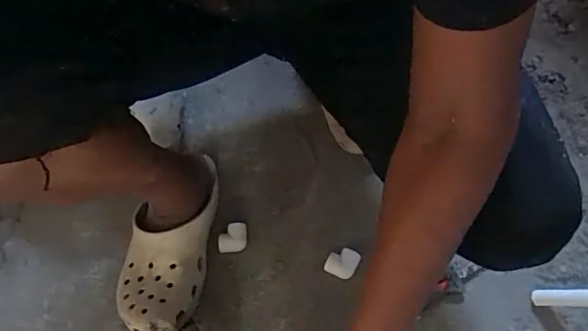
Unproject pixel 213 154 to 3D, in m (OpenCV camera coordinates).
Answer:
(-0.133, -0.018, 0.779)

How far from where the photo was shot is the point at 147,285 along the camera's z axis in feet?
2.09

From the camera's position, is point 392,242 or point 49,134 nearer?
point 49,134

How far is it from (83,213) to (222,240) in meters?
0.23

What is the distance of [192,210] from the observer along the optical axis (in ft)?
2.27

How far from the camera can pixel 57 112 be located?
1.063ft

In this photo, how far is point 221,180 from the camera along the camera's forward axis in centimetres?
74.9

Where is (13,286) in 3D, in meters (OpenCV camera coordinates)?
(-0.423, 0.183, 0.709)

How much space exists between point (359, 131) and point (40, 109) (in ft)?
1.00

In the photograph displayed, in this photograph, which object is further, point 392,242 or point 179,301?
point 179,301

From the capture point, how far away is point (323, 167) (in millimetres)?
763

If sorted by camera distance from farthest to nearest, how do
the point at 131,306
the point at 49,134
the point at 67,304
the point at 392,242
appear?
the point at 67,304
the point at 131,306
the point at 392,242
the point at 49,134

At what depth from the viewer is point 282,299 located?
26.71 inches

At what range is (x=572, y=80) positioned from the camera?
802 millimetres

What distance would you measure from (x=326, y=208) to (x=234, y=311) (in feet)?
0.68

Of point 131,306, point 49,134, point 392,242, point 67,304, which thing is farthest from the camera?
point 67,304

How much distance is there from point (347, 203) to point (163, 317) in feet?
1.05

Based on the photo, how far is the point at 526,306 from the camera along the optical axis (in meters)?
0.65

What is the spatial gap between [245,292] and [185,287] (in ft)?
0.30

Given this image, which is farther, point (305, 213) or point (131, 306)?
point (305, 213)

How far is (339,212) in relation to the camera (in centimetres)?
73.9

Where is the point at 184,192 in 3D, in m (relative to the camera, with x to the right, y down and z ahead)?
(-0.163, 0.041, 0.701)

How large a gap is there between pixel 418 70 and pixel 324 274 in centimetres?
41.4
